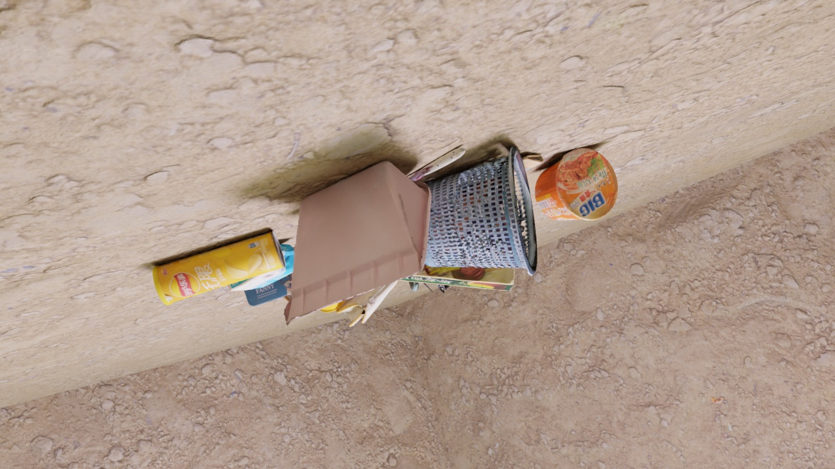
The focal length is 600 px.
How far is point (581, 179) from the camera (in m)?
1.212
